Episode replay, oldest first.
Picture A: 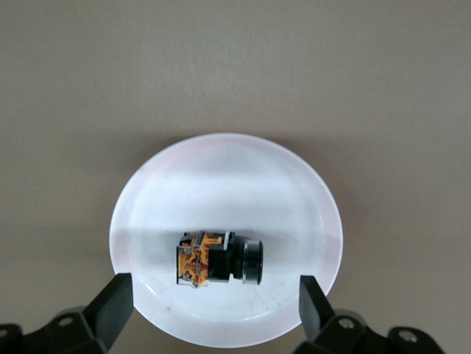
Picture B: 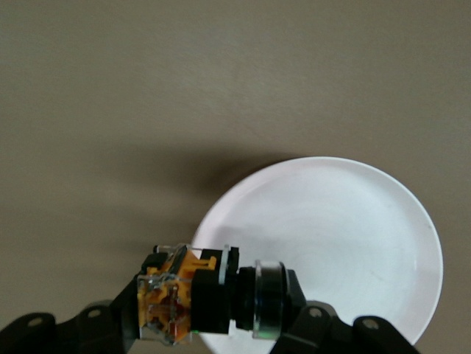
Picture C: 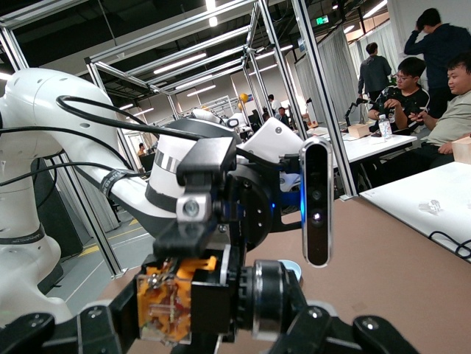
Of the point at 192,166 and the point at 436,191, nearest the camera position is the point at 192,166.
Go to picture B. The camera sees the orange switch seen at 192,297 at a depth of 12 cm.
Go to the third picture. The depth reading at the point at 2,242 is 59 cm.
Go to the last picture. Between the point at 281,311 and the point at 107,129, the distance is 37 cm.
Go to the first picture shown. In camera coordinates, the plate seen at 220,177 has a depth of 23 cm.
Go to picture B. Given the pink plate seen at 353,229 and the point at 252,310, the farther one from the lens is the pink plate seen at 353,229.
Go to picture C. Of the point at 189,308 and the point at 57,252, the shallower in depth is the point at 189,308.
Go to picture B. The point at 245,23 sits 19 cm from the camera.
